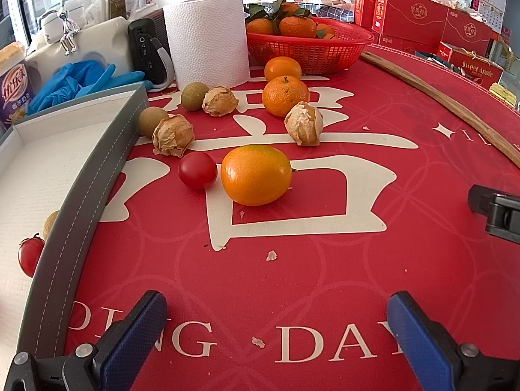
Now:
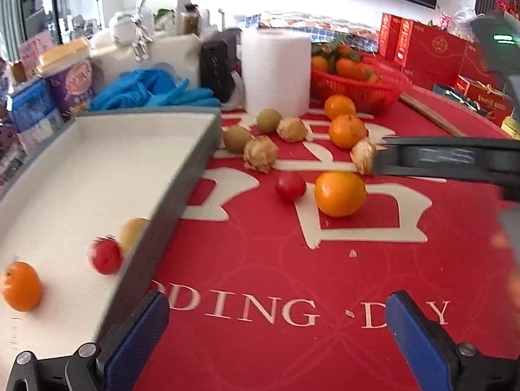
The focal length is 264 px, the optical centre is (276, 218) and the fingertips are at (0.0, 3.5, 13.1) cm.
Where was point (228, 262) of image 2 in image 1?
[121, 273]
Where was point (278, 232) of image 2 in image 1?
[179, 231]
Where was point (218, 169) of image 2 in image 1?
[134, 160]
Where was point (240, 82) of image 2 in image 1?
[168, 58]
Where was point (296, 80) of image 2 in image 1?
[227, 46]
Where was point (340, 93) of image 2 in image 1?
[283, 55]
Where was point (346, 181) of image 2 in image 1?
[257, 157]
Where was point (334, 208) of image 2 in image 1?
[244, 194]
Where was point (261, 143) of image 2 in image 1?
[170, 122]
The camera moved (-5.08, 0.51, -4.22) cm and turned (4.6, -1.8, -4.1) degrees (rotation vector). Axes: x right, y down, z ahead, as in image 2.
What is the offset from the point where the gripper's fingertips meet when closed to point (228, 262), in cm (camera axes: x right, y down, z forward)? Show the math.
In image 1: (121, 273)
Lens distortion: too large to triangulate
Depth by eye ≈ 16.3 cm
Right of the camera = (x - centre x) · depth / focal length = (228 - 276) · 16.3 / 264 = -3.0 cm
Down from the camera = (y - centre y) · depth / focal length = (262 - 218) · 16.3 / 264 = 2.7 cm
From the fingertips = (right, down, depth) - fingertips = (-3.0, 2.7, 16.3) - (0.0, 3.5, 13.1) = (-3.0, -0.8, 3.2) cm
Between the fingers? no
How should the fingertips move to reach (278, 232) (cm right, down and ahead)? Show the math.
In image 1: (179, 231)
Lens distortion: small
Without the rotation = (179, 231) rotated by (-4.6, 1.8, 4.1) degrees = (186, 245)
Parallax in x = 186 - 278 = -92 px
Pixels from centre = 186 - 276 = -90 px
Depth = (focal length · move right - pixels from centre · move ahead) / parallax = (264 · (-5.08) - (-90) · (-4.22)) / (-92) = (-1341.12 - 379.8) / (-92) = -1720.92 / (-92) = 18.7 cm
Right of the camera = (x - centre x) · depth / focal length = (278 - 276) · 18.7 / 264 = 0.1 cm
Down from the camera = (y - centre y) · depth / focal length = (232 - 218) · 18.7 / 264 = 1.0 cm
From the fingertips = (right, down, depth) - fingertips = (0.1, 1.0, 18.7) - (0.0, 3.5, 13.1) = (0.1, -2.5, 5.6) cm
Between the fingers? no
